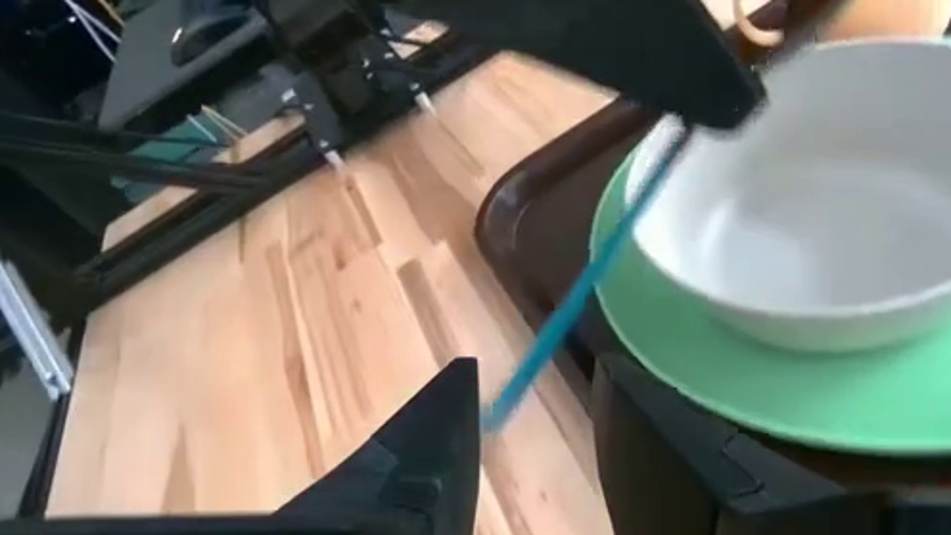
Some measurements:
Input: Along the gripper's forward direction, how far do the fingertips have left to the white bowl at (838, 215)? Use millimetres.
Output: approximately 216 mm
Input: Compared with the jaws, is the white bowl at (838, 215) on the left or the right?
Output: right
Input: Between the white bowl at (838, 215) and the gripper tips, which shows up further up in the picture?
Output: the white bowl at (838, 215)
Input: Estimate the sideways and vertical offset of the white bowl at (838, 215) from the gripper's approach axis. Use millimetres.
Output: right: 180 mm, down: 29 mm
